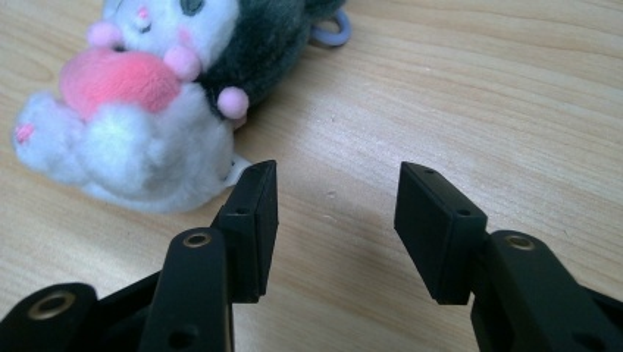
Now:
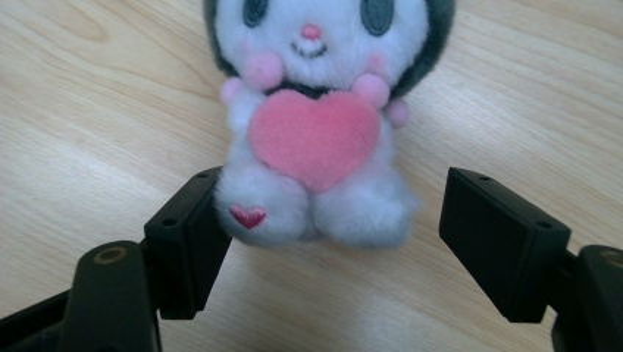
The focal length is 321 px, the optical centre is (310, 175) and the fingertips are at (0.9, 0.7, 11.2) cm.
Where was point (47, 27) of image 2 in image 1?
[4, 75]
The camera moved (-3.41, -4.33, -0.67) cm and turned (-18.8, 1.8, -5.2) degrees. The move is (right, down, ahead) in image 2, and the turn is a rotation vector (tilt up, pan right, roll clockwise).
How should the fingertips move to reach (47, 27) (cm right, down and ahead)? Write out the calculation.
Same point in image 1: (4, 75)
Lens distortion: small
Corrected for the turn = (4, 75) rotated by (18.8, -1.8, 5.2) degrees = (-64, -104)
Shift in y = -104 - 27 = -131 px
Pixels from centre = -104 - 175 = -279 px
Depth = (focal length × move down - pixels from centre × move ahead) / shift = (321 × (-4.33) - (-279) × (-0.67)) / (-131) = (-1389.93 - 186.93) / (-131) = -1576.86 / (-131) = 12.0 cm
Right of the camera = (x - centre x) × depth / focal length = (47 - 310) × 12.0 / 321 = -9.8 cm
Down from the camera = (y - centre y) × depth / focal length = (27 - 175) × 12.0 / 321 = -5.5 cm
From the fingertips = (right, down, depth) - fingertips = (-9.8, -5.5, 12.0) - (0.9, 0.7, 11.2) = (-10.7, -6.2, 0.8) cm
Would closing now pinch that exact spot? no
